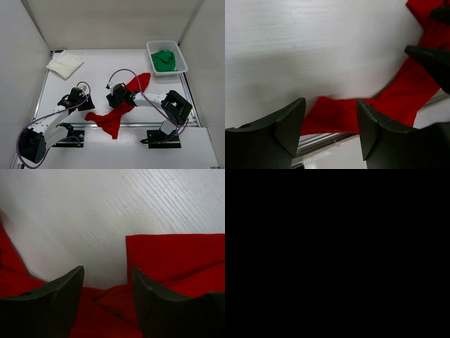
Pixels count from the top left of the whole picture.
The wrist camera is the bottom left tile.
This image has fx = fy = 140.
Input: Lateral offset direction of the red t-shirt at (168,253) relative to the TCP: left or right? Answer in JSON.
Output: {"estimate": "right"}
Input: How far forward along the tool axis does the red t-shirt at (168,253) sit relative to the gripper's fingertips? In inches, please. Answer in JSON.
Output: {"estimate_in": 0.7}
